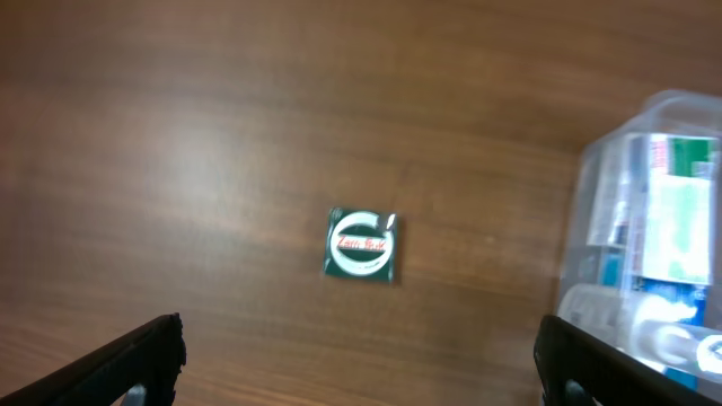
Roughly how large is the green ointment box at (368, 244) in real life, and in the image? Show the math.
Actual size ≈ 6.3 cm
Opposite edges: (326, 240), (395, 248)
Size in pixels = √((395 - 326)² + (248 - 240)²) = 69 px
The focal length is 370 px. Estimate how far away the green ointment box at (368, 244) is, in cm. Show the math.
Depth = focal length · actual size / size in pixels = 370 · 6.3 / 69 = 33.8 cm
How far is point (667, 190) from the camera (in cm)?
29.7
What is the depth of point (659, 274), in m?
0.288
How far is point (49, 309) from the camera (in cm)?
35.1
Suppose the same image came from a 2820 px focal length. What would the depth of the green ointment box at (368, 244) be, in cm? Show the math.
Depth = focal length · actual size / size in pixels = 2820 · 6.3 / 69 = 257.5 cm
